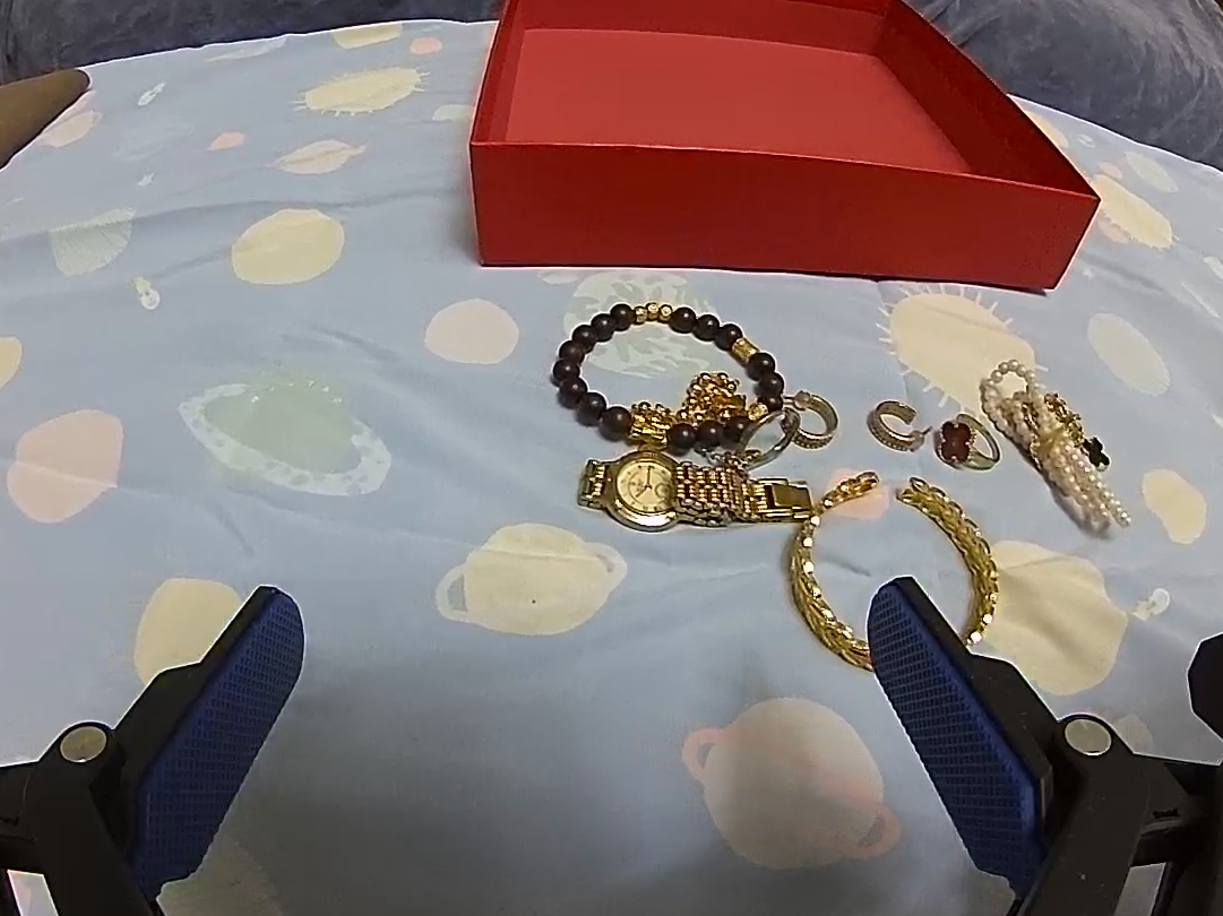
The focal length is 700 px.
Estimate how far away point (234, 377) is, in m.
0.202
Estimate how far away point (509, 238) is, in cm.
23.3
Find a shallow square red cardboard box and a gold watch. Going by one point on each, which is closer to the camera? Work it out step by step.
Shallow square red cardboard box: at (663, 115), depth ≈ 32.0 cm
Gold watch: at (644, 487), depth ≈ 18.1 cm
Compare the depths: 18.1 < 32.0
Closer to the camera: gold watch
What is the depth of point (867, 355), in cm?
22.3
